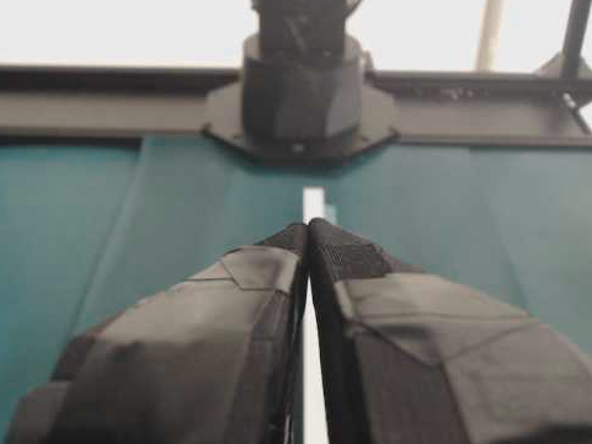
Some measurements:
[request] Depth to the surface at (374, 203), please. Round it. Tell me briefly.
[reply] 62 centimeters, roughly.
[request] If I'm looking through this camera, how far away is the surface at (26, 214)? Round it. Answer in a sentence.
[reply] It's about 62 centimeters away.
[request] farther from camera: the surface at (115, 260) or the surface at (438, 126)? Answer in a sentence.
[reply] My answer is the surface at (438, 126).
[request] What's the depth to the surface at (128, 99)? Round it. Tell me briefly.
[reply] Close to 81 centimeters.
